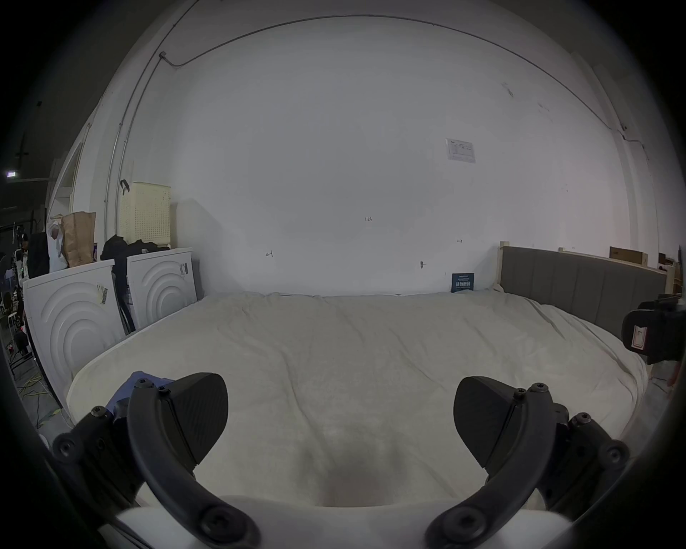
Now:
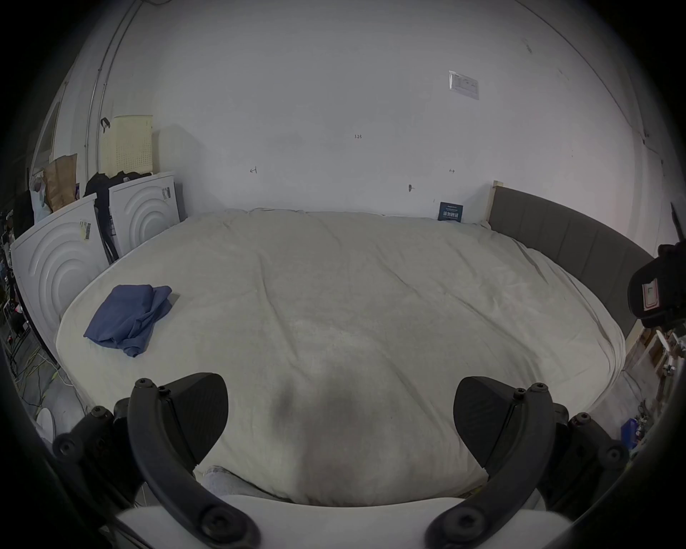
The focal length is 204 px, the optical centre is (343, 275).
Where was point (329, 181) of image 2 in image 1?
[343, 265]
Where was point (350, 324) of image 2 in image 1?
[381, 429]
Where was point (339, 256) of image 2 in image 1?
[363, 353]
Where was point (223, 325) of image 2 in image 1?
[256, 433]
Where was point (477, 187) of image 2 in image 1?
[485, 251]
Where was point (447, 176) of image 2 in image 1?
[455, 247]
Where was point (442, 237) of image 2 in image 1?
[459, 315]
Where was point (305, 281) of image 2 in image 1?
[332, 385]
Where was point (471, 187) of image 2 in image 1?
[479, 252]
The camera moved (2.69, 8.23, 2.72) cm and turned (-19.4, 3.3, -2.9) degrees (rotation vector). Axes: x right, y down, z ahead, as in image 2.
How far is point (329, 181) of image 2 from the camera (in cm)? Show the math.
In image 1: (343, 265)
Lens distortion: too large to triangulate
Estimated depth ~ 112.8 cm
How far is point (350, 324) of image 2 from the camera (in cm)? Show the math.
In image 1: (381, 429)
Lens distortion: too large to triangulate
Estimated depth ~ 35.2 cm
